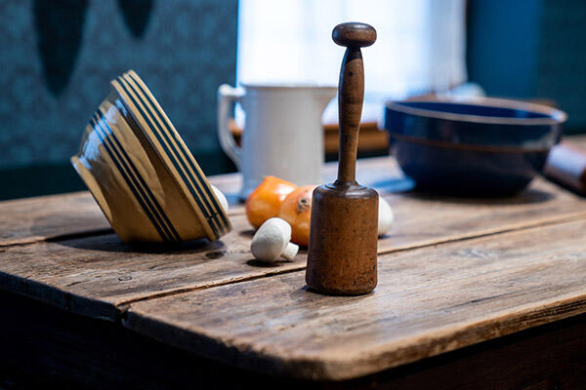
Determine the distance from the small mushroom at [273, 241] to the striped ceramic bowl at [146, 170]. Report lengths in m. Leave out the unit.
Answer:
0.17
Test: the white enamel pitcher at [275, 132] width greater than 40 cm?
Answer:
Nope
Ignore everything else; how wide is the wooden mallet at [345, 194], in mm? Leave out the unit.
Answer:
64
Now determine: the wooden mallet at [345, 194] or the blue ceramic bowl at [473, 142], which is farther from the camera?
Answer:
blue ceramic bowl
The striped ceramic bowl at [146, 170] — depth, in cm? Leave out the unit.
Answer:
124
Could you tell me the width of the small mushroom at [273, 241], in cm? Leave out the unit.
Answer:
5
